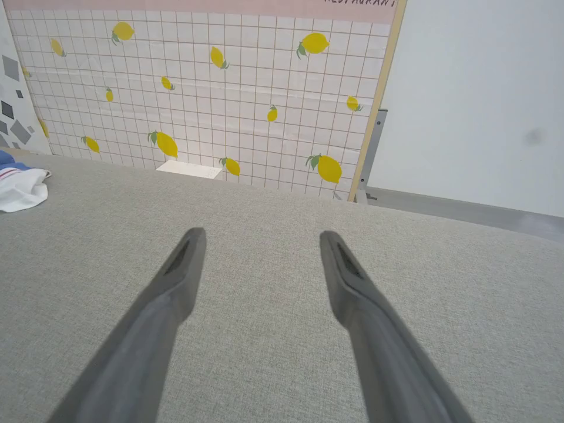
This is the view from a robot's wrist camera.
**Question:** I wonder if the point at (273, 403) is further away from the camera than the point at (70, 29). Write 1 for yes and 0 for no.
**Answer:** 0

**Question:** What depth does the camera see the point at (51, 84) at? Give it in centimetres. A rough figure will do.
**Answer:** about 98 cm

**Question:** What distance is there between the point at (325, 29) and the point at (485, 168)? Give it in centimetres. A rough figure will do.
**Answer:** about 75 cm

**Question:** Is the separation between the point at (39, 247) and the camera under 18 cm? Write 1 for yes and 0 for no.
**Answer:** 0

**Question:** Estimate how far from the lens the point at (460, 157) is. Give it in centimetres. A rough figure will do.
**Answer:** about 107 cm

